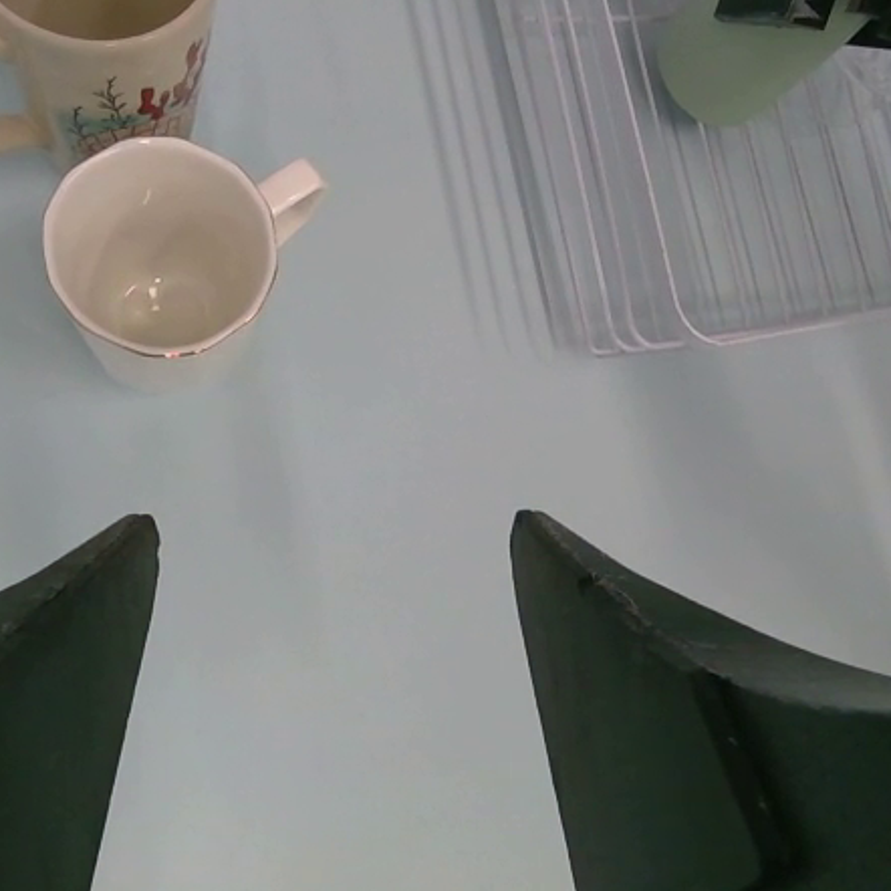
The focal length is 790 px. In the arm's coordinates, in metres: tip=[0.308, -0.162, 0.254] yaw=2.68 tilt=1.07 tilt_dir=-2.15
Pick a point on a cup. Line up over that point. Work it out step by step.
Cup: at (125, 3)
Spot straight below the gripper: (232, 562)
Error right in the picture ≈ -0.058 m
Error up in the picture ≈ 0.246 m
Picture right, in the arm's axes = (cos(yaw), sin(yaw)) = (cos(2.68), sin(2.68)) = (-0.895, 0.445)
Picture up, in the arm's axes = (-sin(yaw), cos(yaw)) = (-0.445, -0.895)
Move = error right * picture right + error up * picture up = -0.058 * (-0.895, 0.445) + 0.246 * (-0.445, -0.895) = (-0.058, -0.246) m
Goal = tip + move = (0.308, -0.162) + (-0.058, -0.246) = (0.250, -0.408) m
Length of the move = sqrt((-0.058)^2 + (-0.246)^2) = 0.253 m
Already lined up (within 0.02 m)? 0.253 >= 0.02, so no
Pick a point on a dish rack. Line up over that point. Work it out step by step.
Dish rack: at (682, 230)
Spot straight below the gripper: (232, 562)
Error right in the picture ≈ 0.262 m
Error up in the picture ≈ 0.194 m
Picture right, in the arm's axes = (cos(yaw), sin(yaw)) = (cos(2.68), sin(2.68)) = (-0.895, 0.445)
Picture up, in the arm's axes = (-sin(yaw), cos(yaw)) = (-0.445, -0.895)
Move = error right * picture right + error up * picture up = 0.262 * (-0.895, 0.445) + 0.194 * (-0.445, -0.895) = (-0.321, -0.057) m
Goal = tip + move = (0.308, -0.162) + (-0.321, -0.057) = (-0.013, -0.219) m
Length of the move = sqrt((-0.321)^2 + (-0.057)^2) = 0.326 m
Already lined up (within 0.02 m)? 0.326 >= 0.02, so no
